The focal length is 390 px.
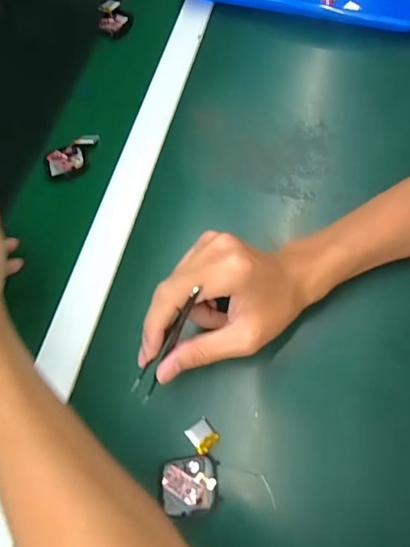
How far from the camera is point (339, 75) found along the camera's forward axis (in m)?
0.428

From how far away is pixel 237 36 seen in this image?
18.28 inches

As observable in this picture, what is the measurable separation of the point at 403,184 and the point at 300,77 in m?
0.207

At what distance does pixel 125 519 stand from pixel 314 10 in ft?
1.720

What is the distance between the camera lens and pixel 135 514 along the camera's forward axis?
23.1 centimetres

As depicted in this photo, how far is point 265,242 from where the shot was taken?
382 mm

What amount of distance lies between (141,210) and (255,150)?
0.136 meters

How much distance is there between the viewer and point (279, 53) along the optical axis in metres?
0.456

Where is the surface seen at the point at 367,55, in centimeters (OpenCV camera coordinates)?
(20.5, -27.7, 42.8)

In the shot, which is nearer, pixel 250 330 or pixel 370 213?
pixel 250 330

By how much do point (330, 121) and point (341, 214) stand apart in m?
0.117

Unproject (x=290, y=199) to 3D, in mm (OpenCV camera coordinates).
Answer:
(90, -79, 379)

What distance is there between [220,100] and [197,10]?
168 millimetres

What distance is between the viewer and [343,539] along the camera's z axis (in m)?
0.316

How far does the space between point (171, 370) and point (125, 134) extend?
282mm

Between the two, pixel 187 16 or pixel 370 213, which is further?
pixel 187 16

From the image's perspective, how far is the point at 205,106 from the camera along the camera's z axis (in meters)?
0.424

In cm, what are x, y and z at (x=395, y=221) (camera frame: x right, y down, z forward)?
(16.0, -4.5, 30.0)

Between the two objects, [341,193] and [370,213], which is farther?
[341,193]

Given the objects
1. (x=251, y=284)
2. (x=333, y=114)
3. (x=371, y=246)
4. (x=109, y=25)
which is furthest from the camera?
(x=109, y=25)

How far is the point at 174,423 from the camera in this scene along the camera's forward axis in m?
0.388

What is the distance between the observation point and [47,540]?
21.7 cm

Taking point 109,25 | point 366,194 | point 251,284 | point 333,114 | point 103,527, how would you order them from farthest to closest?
point 109,25, point 333,114, point 366,194, point 251,284, point 103,527
